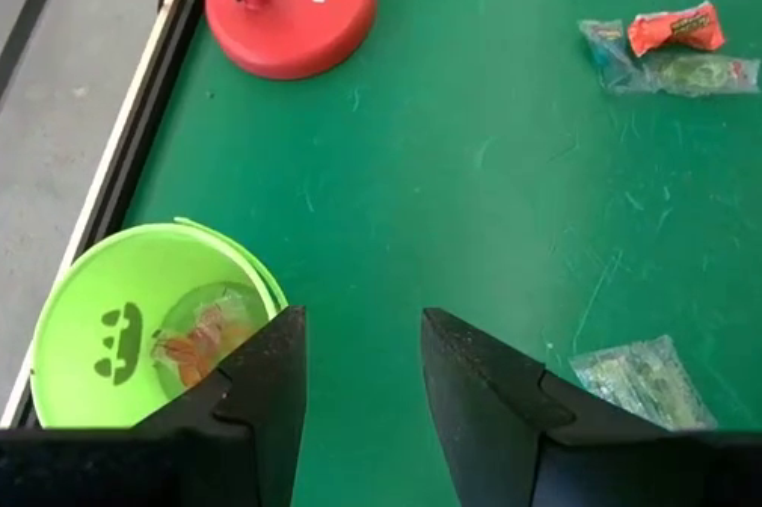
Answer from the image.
Operator: If a robot misplaced the small candy near (x=687, y=27) onto the lime-green cup's location, which direction in the image fixes it, left or right?
Robot: right
Operator: From the camera's view, which of the two is not the rightmost: the lime-green cup or the small candy near (x=687, y=27)?
Robot: the lime-green cup
